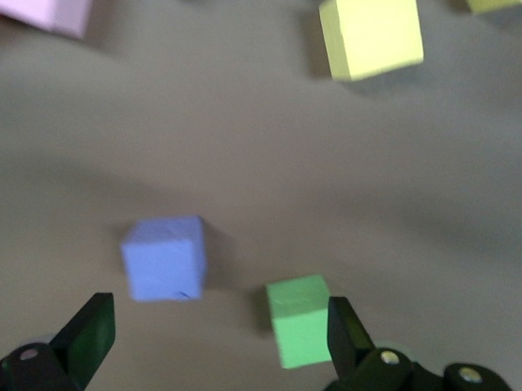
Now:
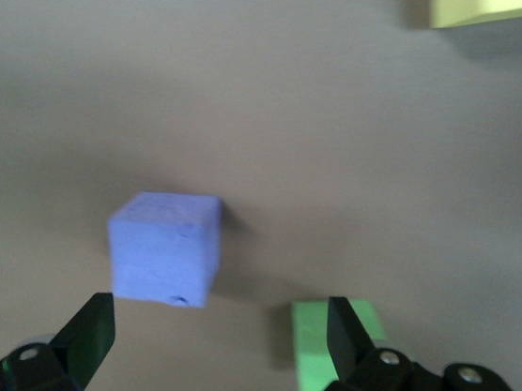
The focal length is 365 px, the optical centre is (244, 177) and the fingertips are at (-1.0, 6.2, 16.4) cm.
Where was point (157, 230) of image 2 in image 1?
[159, 247]
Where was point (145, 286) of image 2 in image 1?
[155, 289]
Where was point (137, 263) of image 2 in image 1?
[148, 273]
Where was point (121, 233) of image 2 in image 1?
[133, 254]
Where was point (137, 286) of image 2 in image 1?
[150, 290]
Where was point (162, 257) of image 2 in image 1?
[165, 267]
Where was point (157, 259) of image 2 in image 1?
[161, 268]
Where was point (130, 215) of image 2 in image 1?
[138, 241]
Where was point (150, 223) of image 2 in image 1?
[153, 244]
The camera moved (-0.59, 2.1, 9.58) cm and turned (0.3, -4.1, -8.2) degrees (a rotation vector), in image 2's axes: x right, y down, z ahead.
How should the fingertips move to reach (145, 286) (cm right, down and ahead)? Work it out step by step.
Match in image 1: (155, 289)
Lens distortion: small
Without the rotation = (155, 289) rotated by (-0.3, 4.1, 8.2) degrees = (167, 277)
Parallax in x = 167 - 145 = 22 px
Pixels from centre = 167 - 244 = -77 px
Depth = (focal length * move right - pixels from centre * move ahead) / parallax = (365 * (-0.59) - (-77) * 9.58) / 22 = (-215.35 - (-737.66)) / 22 = 522.31 / 22 = 23.7 cm
Right of the camera = (x - centre x) * depth / focal length = (145 - 244) * 23.7 / 365 = -6.4 cm
Down from the camera = (y - centre y) * depth / focal length = (286 - 177) * 23.7 / 365 = 7.1 cm
From the fingertips = (right, down, depth) - fingertips = (-6.4, 7.1, 23.7) - (-1.0, 6.2, 16.4) = (-5.4, 0.9, 7.3) cm
Between the fingers? no
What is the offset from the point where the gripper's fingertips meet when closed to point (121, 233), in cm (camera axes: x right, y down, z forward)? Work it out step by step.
Match in image 1: (133, 254)
Lens distortion: small
Without the rotation = (133, 254) rotated by (-0.3, 4.1, 8.2) degrees = (151, 240)
Parallax in x = 151 - 121 = 30 px
Pixels from centre = 151 - 244 = -93 px
Depth = (focal length * move right - pixels from centre * move ahead) / parallax = (365 * (-0.59) - (-93) * 9.58) / 30 = (-215.35 - (-890.94)) / 30 = 675.59 / 30 = 22.5 cm
Right of the camera = (x - centre x) * depth / focal length = (121 - 244) * 22.5 / 365 = -7.6 cm
Down from the camera = (y - centre y) * depth / focal length = (233 - 177) * 22.5 / 365 = 3.5 cm
From the fingertips = (right, down, depth) - fingertips = (-7.6, 3.5, 22.5) - (-1.0, 6.2, 16.4) = (-6.6, -2.7, 6.1) cm
Between the fingers? no
